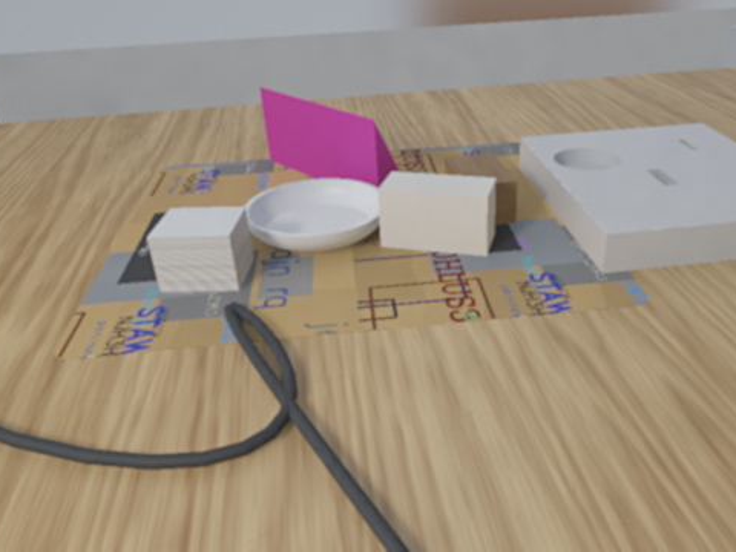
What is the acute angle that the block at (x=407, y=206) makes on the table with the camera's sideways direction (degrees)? 18
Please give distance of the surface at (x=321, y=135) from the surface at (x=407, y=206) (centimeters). 14.1
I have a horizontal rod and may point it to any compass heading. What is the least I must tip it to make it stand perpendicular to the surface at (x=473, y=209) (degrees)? 0
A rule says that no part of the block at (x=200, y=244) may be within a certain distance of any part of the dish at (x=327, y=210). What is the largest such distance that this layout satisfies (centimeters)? 0.5
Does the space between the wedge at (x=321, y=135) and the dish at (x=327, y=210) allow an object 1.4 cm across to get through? no
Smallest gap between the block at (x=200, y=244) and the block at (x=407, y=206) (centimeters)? 8.2
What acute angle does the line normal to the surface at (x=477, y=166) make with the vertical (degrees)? 0
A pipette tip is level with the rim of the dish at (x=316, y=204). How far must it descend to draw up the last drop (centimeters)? 1.6
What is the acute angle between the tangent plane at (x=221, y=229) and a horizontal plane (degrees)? 2
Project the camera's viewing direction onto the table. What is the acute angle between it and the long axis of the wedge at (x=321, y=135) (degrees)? 38
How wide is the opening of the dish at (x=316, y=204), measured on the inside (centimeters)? 9.1
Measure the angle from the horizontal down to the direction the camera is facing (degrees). 29
